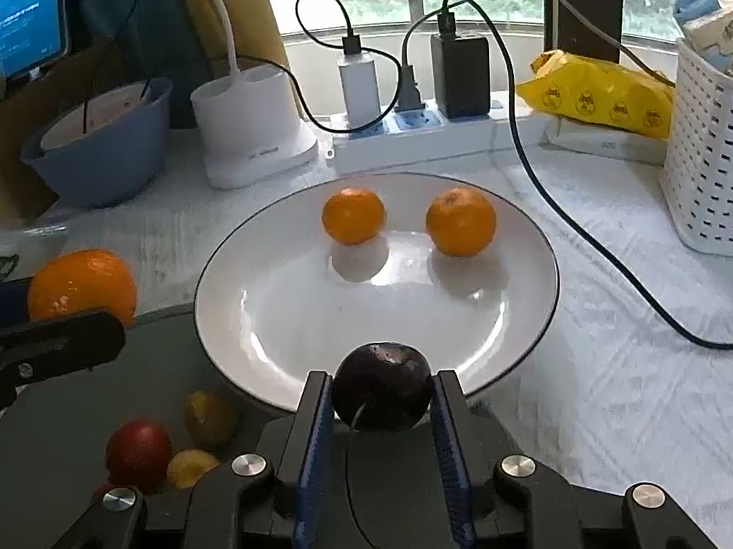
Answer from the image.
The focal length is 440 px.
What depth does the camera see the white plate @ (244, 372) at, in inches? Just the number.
6.9
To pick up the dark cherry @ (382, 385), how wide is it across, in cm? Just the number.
2.7
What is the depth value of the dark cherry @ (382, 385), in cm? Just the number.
11.0
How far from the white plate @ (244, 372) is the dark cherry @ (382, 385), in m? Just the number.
0.087
